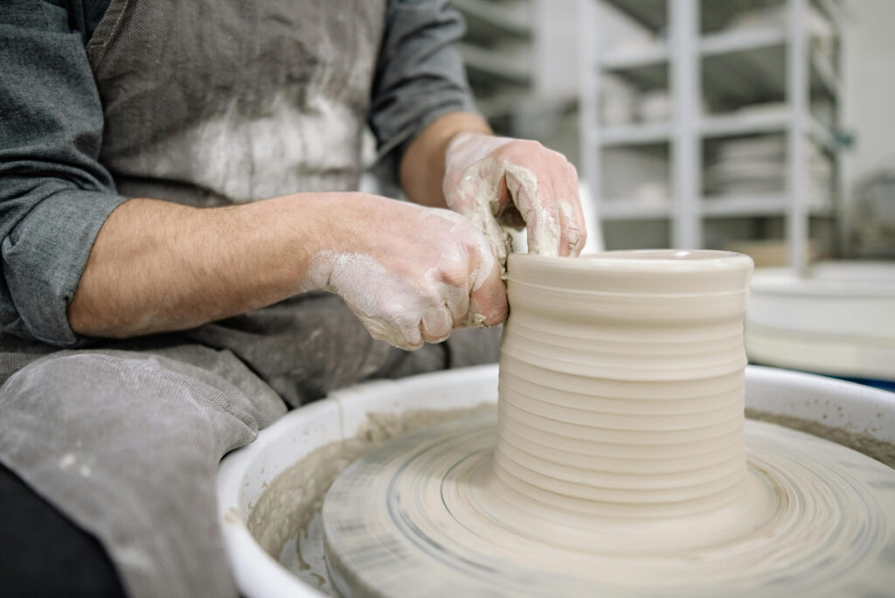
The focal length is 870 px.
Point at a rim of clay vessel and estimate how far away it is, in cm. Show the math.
Pixel: (641, 260)
Opposite edges: (510, 261), (752, 261)
Apparent span = 752 − 510 = 242 px
Real span ≈ 14.7 cm
Distance = focal length × real span / apparent span = 870 × 14.7 / 242 = 52.8 cm
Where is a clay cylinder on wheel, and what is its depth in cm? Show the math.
Pixel: (623, 381)
Opposite edges: (599, 516), (647, 253)
Apparent span = √((647 − 599)² + (516 − 253)²) = 267 px
Real span ≈ 16.3 cm
Distance = focal length × real span / apparent span = 870 × 16.3 / 267 = 53.1 cm
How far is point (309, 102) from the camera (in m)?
0.760
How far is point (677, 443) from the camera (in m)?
0.526
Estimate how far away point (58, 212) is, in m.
0.580
